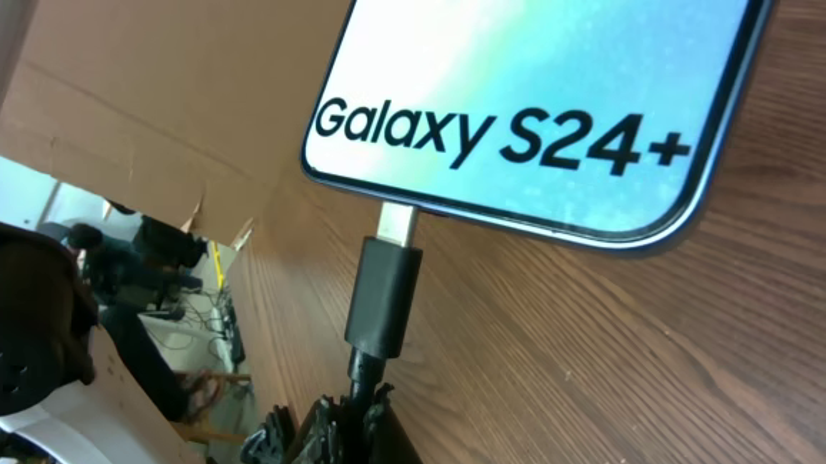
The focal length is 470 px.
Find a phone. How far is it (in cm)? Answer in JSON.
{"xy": [526, 116], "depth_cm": 6.9}
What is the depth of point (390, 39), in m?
0.09
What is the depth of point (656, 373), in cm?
29.8
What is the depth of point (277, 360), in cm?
65.9
